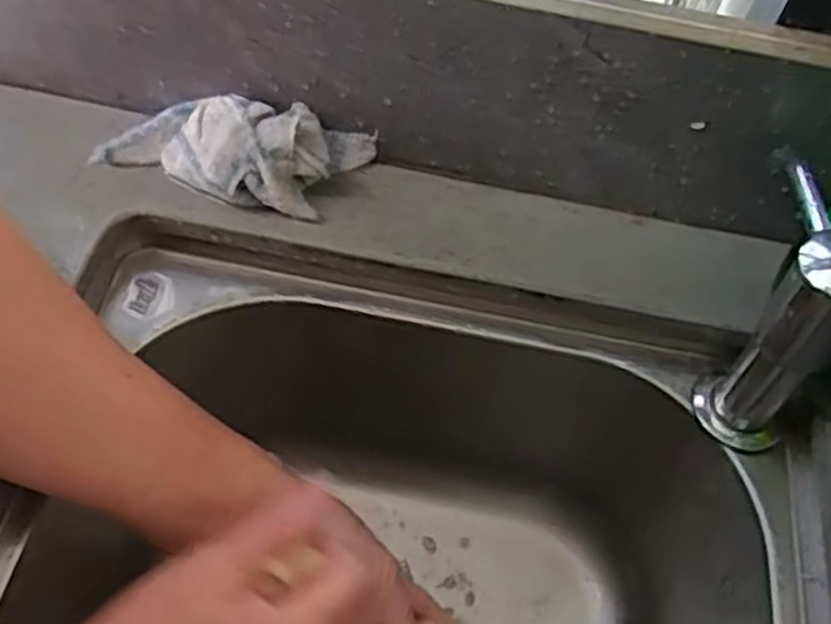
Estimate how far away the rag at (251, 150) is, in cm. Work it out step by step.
Opposite edges: (89, 162), (377, 137)
True size: about 15.0 cm
Size in the image = sqrt((377 - 89)^2 + (162 - 137)^2) = 289 px
Focal length: about 810 px
Depth = focal length * true size / size in the image = 810 * 15.0 / 289 = 42.0 cm
